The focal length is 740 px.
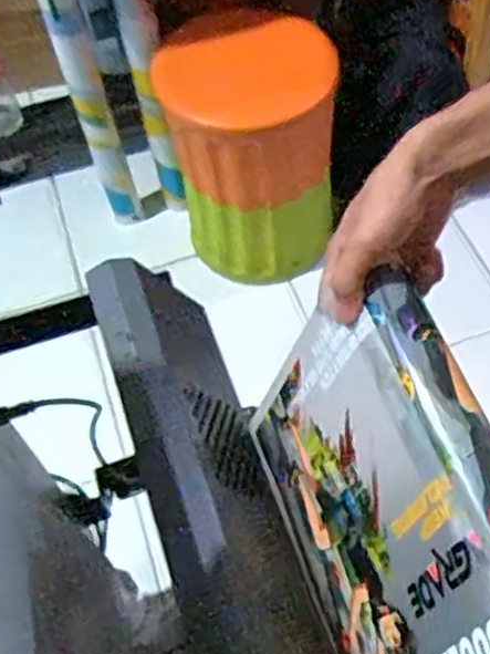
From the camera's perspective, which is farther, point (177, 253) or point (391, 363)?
point (177, 253)

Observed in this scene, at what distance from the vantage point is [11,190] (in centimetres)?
160.9

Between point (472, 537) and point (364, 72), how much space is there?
3.591 ft

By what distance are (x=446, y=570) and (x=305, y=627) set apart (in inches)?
7.49

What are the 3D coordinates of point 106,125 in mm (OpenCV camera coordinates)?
(-249, -374, 1383)

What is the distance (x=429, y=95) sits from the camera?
1.402 metres

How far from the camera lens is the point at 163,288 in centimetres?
65.1

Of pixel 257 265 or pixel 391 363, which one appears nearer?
pixel 391 363

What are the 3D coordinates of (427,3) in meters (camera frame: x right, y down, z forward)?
(0.338, -0.601, 1.295)

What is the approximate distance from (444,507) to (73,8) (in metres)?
1.045

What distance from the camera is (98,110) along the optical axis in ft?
4.499

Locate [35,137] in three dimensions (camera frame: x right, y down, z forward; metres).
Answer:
(-0.427, -0.398, 1.588)

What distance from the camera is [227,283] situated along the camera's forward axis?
60.16 inches

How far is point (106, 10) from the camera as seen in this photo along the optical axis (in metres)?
1.242

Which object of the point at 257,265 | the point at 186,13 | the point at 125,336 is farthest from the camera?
the point at 257,265

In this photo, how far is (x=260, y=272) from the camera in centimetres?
145.0

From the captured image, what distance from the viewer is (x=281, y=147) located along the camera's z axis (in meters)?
1.251

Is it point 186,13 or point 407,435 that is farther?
point 186,13

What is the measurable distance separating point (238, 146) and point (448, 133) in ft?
2.534

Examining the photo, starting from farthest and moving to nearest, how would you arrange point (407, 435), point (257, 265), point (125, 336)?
point (257, 265) > point (125, 336) > point (407, 435)

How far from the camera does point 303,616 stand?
597 mm

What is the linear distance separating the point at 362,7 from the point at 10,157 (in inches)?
31.11

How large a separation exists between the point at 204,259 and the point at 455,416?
3.487ft
